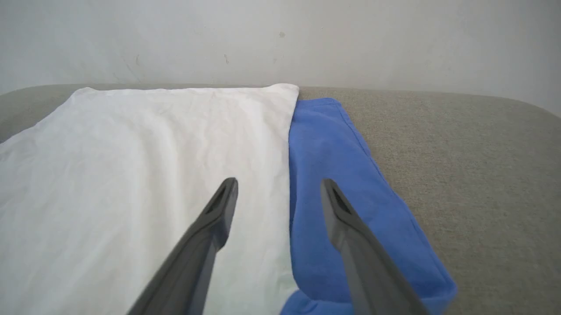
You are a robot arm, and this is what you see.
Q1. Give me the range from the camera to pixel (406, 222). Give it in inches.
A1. It's about 6 in away.

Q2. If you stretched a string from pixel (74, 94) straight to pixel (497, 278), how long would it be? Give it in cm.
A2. Somewhere around 53 cm.

